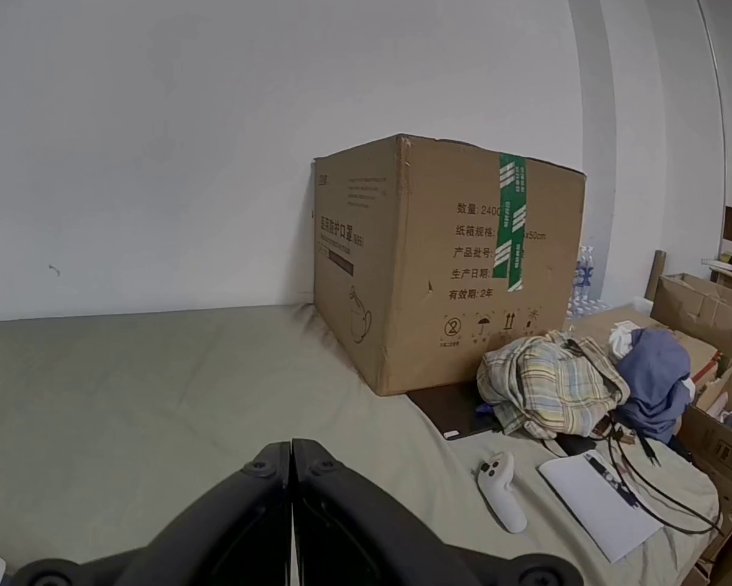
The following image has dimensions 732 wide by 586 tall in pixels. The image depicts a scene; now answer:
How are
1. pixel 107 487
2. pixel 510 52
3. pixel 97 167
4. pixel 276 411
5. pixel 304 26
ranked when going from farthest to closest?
1. pixel 510 52
2. pixel 304 26
3. pixel 97 167
4. pixel 276 411
5. pixel 107 487

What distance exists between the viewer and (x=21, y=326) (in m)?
0.757

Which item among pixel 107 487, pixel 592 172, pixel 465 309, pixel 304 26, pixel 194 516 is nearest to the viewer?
pixel 194 516

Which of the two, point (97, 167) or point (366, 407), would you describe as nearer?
point (366, 407)

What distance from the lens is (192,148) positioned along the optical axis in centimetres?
96.3

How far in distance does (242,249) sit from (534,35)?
172.6 centimetres

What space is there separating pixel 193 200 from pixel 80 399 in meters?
0.725

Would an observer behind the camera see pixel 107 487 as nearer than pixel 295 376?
Yes

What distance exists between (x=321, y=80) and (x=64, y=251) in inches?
42.30

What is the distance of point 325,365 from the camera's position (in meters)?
0.821

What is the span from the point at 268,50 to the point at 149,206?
0.667 m

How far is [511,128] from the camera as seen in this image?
4.603 ft

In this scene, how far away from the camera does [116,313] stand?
100.9 centimetres

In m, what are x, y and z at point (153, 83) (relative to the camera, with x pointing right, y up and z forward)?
(-0.650, 0.688, 0.845)

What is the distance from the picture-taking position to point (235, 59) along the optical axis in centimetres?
92.6

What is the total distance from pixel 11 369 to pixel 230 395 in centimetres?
61.1

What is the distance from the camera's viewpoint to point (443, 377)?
2.522 feet

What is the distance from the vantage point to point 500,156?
66.2cm

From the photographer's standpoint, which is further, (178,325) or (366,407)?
(178,325)

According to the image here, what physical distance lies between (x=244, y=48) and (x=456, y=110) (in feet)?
2.748

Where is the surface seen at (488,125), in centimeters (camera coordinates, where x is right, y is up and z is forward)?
(55.1, 70.5, 135.1)

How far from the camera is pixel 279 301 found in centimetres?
123.8

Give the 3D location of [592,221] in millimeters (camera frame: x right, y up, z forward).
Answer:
(1309, 394, 1728)
